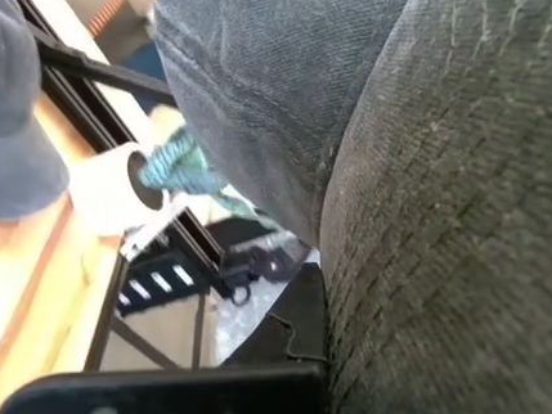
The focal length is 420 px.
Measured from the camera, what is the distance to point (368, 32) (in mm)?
97

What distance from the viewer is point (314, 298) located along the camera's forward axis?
8.3 cm

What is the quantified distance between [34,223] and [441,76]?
458 mm

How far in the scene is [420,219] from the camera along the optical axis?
0.208ft

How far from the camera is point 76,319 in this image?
441mm

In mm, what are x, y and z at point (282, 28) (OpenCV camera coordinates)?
(2, -47, 110)

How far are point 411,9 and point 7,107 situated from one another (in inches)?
14.38

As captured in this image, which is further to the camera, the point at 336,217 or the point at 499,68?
the point at 336,217

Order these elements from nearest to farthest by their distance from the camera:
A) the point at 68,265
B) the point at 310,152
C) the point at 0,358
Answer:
the point at 310,152 < the point at 0,358 < the point at 68,265

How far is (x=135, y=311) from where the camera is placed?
79.4cm

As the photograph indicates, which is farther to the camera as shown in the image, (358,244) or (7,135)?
(7,135)

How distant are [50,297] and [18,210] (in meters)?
0.091

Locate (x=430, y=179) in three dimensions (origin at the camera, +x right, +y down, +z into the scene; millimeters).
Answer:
(24, -4, 64)

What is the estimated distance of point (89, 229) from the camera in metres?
0.510

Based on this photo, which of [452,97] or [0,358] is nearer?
[452,97]

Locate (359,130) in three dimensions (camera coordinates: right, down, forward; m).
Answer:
(0.019, -0.017, 0.093)

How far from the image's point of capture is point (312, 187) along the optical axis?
0.383 ft

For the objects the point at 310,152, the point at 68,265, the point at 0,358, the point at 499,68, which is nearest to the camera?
the point at 499,68

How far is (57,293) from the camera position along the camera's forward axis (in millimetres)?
430

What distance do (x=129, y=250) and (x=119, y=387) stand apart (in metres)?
0.555

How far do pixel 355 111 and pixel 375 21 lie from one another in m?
0.021

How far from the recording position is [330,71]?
10.4 centimetres

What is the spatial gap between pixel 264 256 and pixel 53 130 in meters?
0.392
